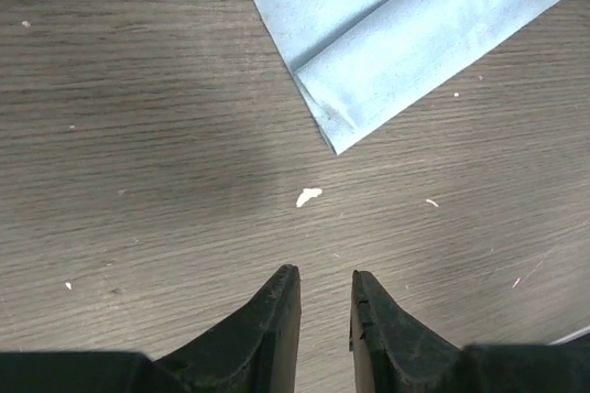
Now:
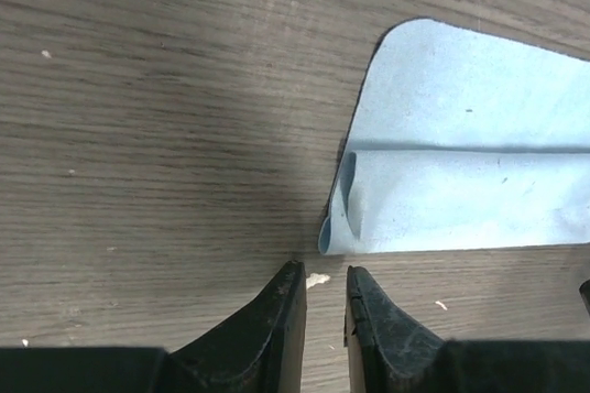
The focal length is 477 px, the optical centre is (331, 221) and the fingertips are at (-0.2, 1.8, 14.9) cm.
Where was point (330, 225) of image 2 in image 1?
[323, 130]
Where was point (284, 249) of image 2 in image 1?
[275, 169]
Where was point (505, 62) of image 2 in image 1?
out of view
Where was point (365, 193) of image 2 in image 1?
[331, 96]
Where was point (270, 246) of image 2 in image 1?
[260, 168]
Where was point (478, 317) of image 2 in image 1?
[471, 209]
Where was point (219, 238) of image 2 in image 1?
[213, 168]
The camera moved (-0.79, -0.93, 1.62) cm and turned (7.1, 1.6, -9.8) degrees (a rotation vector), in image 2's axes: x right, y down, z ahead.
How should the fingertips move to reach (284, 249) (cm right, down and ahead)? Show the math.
Same point in image 1: (275, 169)
Lens distortion: small
With the camera's turn undone = (275, 169) rotated by (-7.1, -1.6, 9.8) degrees = (267, 218)
Shift in y = 218 - 249 = -31 px
Pixels from centre = 218 - 221 = -3 px
Depth = (focal length × move down - pixels from centre × move ahead) / shift = (477 × (-0.93) - (-3) × 1.62) / (-31) = (-443.61 - (-4.86)) / (-31) = -438.75 / (-31) = 14.2 cm
Right of the camera = (x - centre x) × depth / focal length = (284 - 331) × 14.2 / 477 = -1.4 cm
Down from the camera = (y - centre y) × depth / focal length = (249 - 221) × 14.2 / 477 = 0.8 cm
From the fingertips = (right, down, depth) - fingertips = (-1.4, 0.8, 14.2) - (-0.2, 1.8, 14.9) = (-1.2, -1.0, -0.7) cm
Between the fingers? maybe
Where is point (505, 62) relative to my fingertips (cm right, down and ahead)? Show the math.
Same point in image 1: out of view, so can't triangulate
Estimated depth ≈ 13.6 cm
Right of the camera = (x - centre x) × depth / focal length = (505 - 331) × 13.6 / 477 = 5.0 cm
Down from the camera = (y - centre y) × depth / focal length = (62 - 221) × 13.6 / 477 = -4.5 cm
From the fingertips = (right, down, depth) - fingertips = (5.0, -4.5, 13.6) - (-0.2, 1.8, 14.9) = (5.2, -6.3, -1.3) cm
Between the fingers? no
